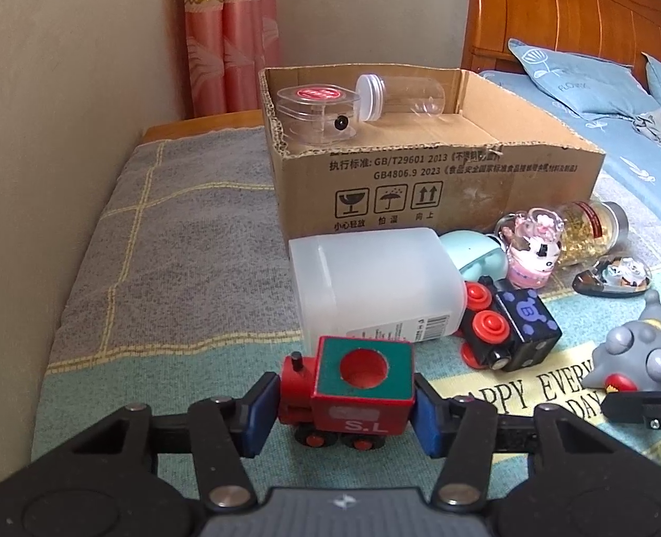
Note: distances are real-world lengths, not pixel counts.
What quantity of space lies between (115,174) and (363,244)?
30.0 centimetres

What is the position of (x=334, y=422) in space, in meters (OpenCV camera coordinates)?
(0.001, 0.053, 0.128)

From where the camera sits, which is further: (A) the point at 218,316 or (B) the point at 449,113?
(B) the point at 449,113

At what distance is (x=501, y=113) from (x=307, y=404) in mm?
382

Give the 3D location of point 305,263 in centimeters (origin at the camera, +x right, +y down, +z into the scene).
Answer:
(-1.3, -0.3, 19.6)

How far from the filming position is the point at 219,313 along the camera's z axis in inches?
8.75

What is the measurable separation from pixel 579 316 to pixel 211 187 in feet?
0.989

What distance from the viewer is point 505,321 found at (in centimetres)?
18.5

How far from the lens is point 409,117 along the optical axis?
1.422ft

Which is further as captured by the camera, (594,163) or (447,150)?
(594,163)

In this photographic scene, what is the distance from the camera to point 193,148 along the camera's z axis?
0.383 metres

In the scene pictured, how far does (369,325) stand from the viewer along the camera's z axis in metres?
0.183

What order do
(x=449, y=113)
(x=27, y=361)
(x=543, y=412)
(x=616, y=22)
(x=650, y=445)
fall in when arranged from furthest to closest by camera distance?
1. (x=616, y=22)
2. (x=449, y=113)
3. (x=27, y=361)
4. (x=650, y=445)
5. (x=543, y=412)

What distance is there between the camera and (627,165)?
0.703 metres

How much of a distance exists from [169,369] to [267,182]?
0.182m

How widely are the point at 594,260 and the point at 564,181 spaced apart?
0.215 ft

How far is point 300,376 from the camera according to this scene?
132 millimetres

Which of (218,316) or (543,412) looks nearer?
(543,412)

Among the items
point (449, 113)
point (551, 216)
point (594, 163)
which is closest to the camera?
point (551, 216)

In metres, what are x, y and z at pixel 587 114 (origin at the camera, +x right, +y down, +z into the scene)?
(0.786, -0.490, 0.949)

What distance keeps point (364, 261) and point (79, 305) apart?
19.2cm

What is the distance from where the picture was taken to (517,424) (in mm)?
90

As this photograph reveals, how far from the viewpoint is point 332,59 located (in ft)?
4.264
